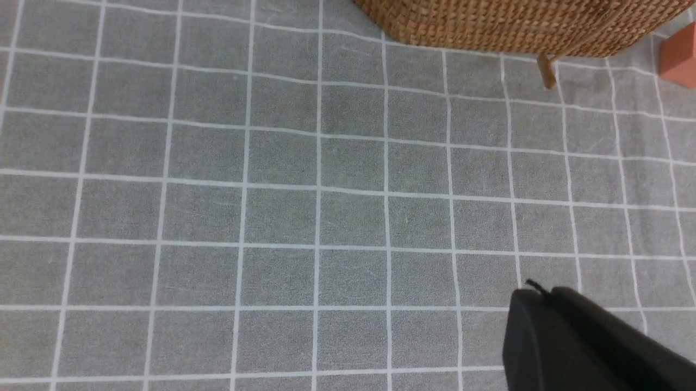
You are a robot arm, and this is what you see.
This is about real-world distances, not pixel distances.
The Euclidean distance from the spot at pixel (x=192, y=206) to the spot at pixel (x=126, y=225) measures 3.9 cm.
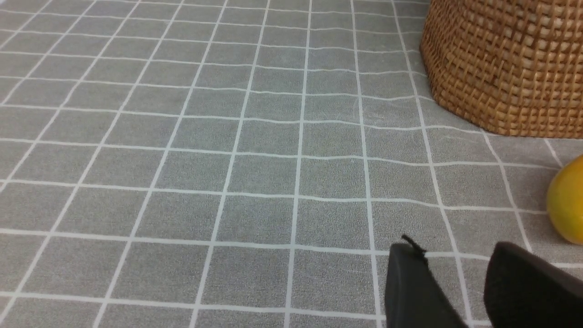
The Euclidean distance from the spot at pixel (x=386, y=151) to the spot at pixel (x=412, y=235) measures 7.5 cm.
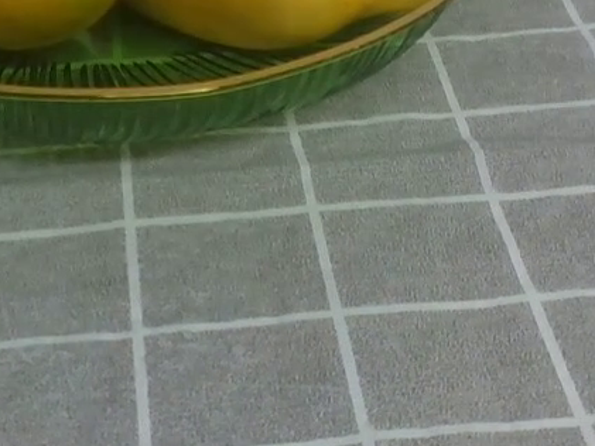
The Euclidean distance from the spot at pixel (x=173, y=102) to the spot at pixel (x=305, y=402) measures 8.6 cm.
